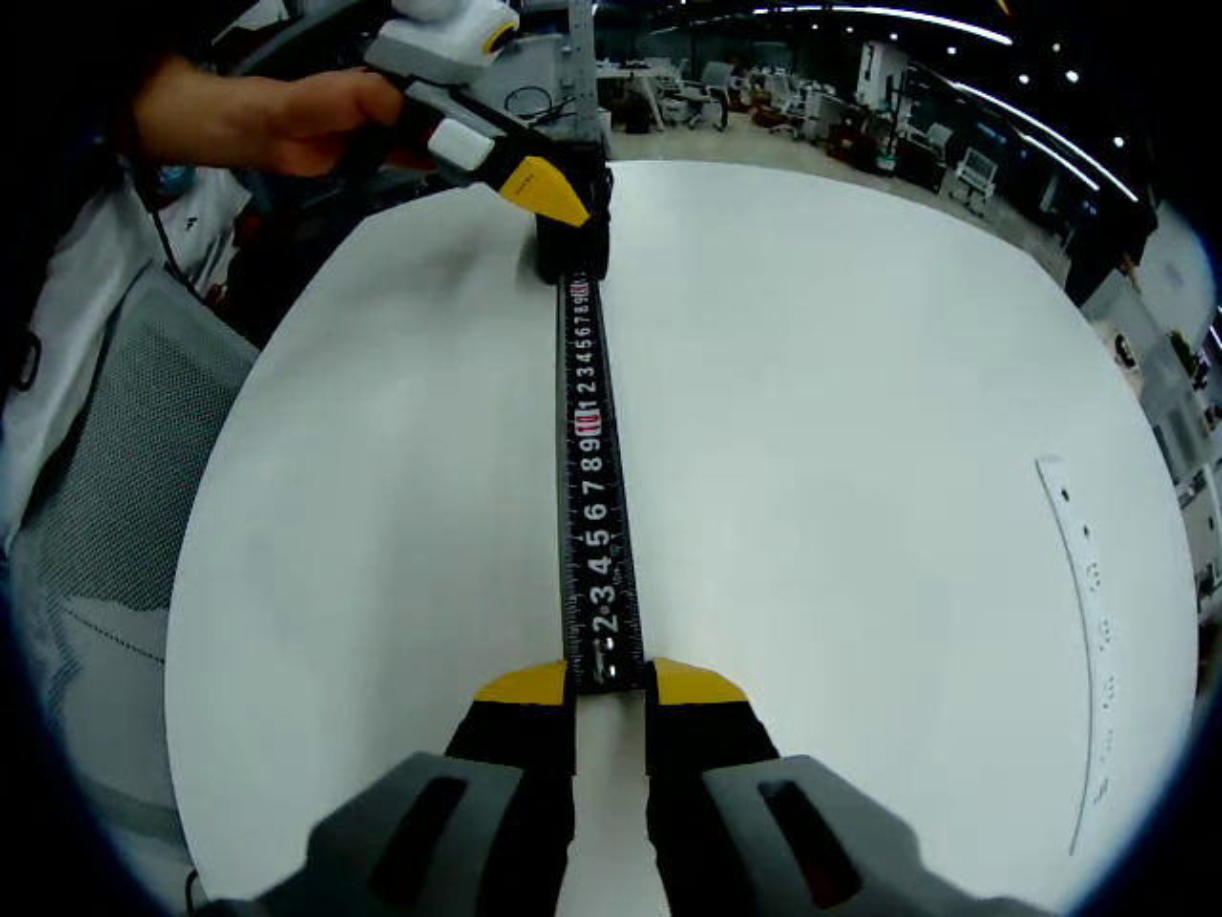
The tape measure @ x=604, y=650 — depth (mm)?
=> Depth: 111mm.
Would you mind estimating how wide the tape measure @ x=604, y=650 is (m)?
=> That'd be about 0.022m.
